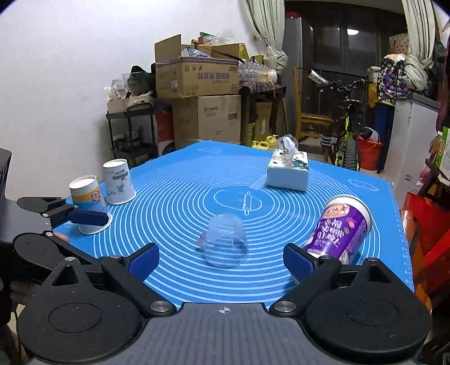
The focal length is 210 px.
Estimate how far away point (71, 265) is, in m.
0.070
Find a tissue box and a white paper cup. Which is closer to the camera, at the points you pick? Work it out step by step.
Tissue box: at (280, 176), depth: about 43.6 cm
White paper cup: at (121, 191), depth: about 38.6 cm
Comparison: 38.6 < 43.6
Closer: white paper cup
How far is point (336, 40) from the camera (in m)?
2.033
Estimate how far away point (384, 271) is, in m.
0.068
